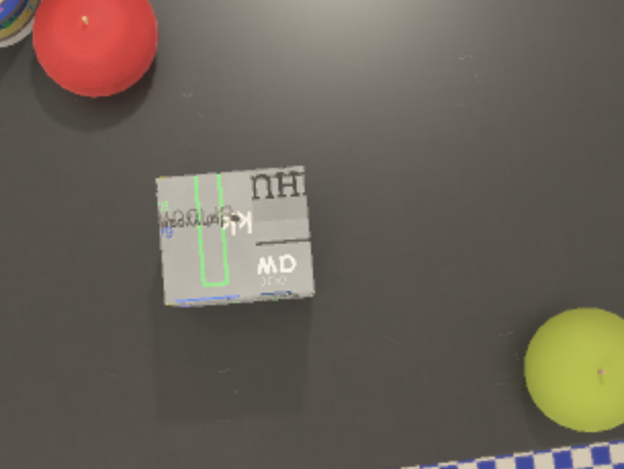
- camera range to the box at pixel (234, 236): 28.8 inches
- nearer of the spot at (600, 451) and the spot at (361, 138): the spot at (361, 138)
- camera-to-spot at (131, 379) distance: 33.4 inches
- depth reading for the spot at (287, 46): 33.9 inches
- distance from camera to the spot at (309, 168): 33.8 inches
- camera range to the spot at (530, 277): 33.6 inches
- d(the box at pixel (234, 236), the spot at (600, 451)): 44.3 inches
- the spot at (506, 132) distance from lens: 33.8 inches
